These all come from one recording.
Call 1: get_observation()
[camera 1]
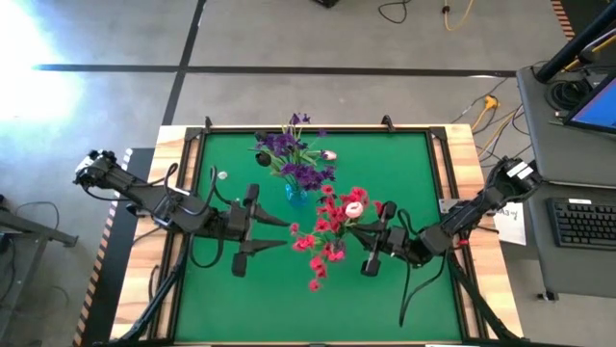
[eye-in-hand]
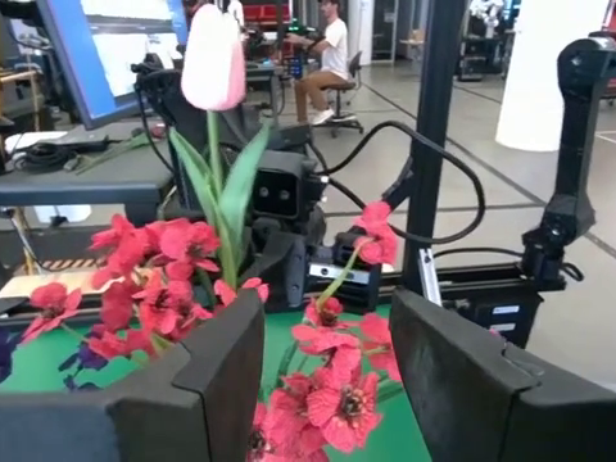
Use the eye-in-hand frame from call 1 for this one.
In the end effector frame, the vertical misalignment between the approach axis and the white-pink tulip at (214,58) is 7 centimeters up.
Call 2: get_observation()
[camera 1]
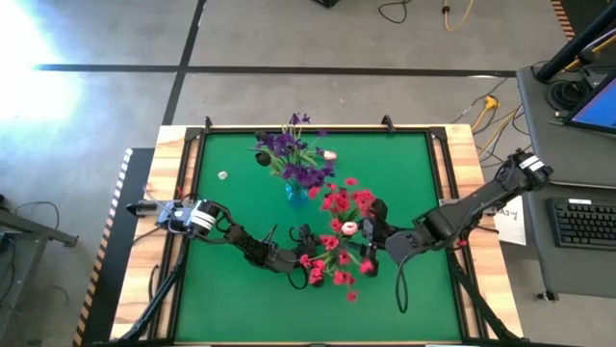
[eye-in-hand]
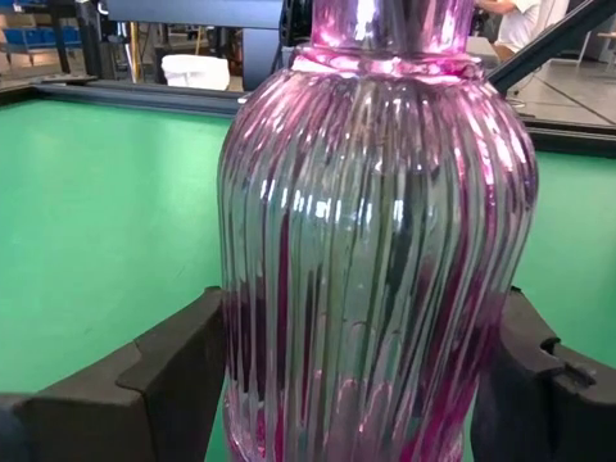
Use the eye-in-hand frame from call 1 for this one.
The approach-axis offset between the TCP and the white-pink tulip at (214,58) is 10 centimeters.
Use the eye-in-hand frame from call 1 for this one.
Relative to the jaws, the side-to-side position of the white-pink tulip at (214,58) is 4 centimeters left.
